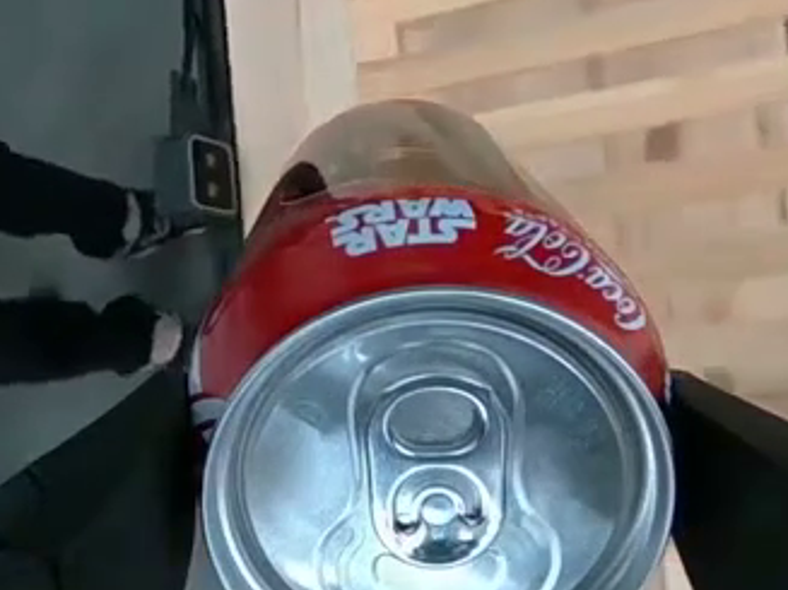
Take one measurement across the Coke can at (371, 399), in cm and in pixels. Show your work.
Actual size ~ 5.4 cm
Endpoints: (196, 413), (665, 377)
Apparent size = sqrt((665 - 196)**2 + (413 - 377)**2) = 470 px
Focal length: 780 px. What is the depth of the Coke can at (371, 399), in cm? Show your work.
Depth = focal length * actual size / apparent size = 780 * 5.4 / 470 = 9.0 cm
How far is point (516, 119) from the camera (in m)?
0.27
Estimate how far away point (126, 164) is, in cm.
51.1
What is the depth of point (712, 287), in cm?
25.2
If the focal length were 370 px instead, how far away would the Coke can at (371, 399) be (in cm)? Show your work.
Depth = focal length * actual size / apparent size = 370 * 5.4 / 470 = 4.3 cm
